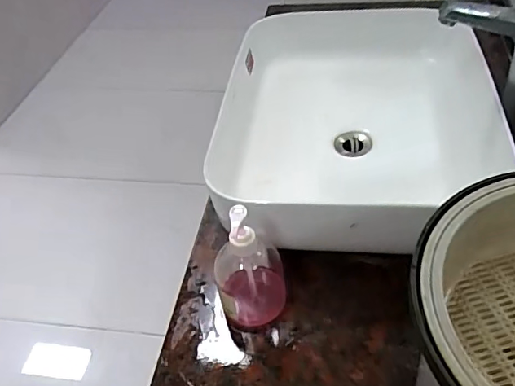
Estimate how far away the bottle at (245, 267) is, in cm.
60.2
